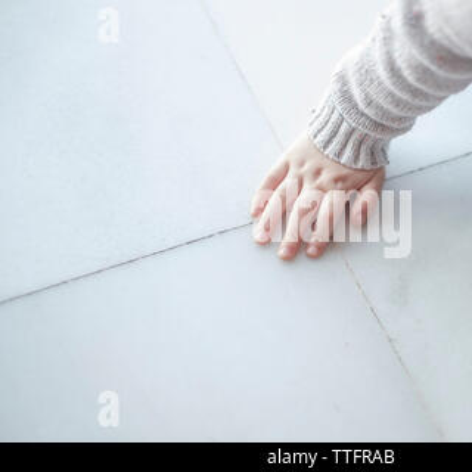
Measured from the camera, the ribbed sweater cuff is 68 centimeters away.
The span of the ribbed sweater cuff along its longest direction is 7 centimeters.
